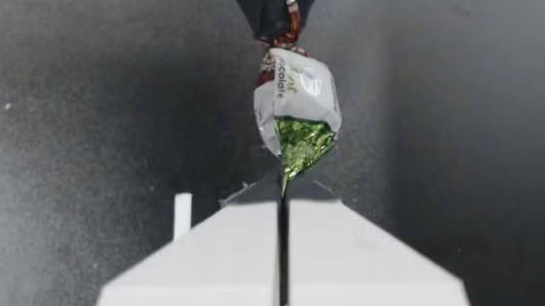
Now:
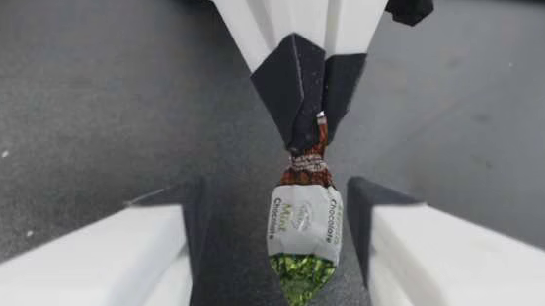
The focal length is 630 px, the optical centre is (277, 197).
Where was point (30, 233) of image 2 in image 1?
[8, 105]
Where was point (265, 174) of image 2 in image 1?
[239, 35]
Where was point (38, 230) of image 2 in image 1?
[15, 102]
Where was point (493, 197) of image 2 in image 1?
[469, 49]
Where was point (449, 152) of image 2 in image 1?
[427, 2]
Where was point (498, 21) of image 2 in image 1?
out of view
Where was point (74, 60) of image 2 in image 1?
out of view
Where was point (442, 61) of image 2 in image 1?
out of view
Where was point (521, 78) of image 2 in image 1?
out of view
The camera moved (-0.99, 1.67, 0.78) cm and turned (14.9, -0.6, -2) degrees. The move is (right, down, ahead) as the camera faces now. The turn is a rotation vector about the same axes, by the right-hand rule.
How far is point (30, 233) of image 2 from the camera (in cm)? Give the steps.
Same point in image 1: (8, 105)
Lens distortion: small
With the camera's turn undone = (8, 105) rotated by (-14.9, 0.6, 2) degrees = (18, 261)
Shift in y = 261 - 233 = 28 px
Pixels from centre = 261 - 197 = 64 px
Depth = (focal length * move down - pixels from centre * move ahead) / shift = (630 * 1.67 - 64 * 0.78) / 28 = (1052.1 - 49.92) / 28 = 1002.18 / 28 = 35.8 cm
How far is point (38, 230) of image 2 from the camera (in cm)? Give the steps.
Same point in image 1: (15, 102)
Lens distortion: small
With the camera's turn undone = (15, 102) rotated by (-14.9, 0.6, 2) degrees = (25, 258)
Shift in y = 258 - 230 = 28 px
Pixels from centre = 258 - 197 = 61 px
Depth = (focal length * move down - pixels from centre * move ahead) / shift = (630 * 1.67 - 61 * 0.78) / 28 = (1052.1 - 47.58) / 28 = 1004.52 / 28 = 35.9 cm
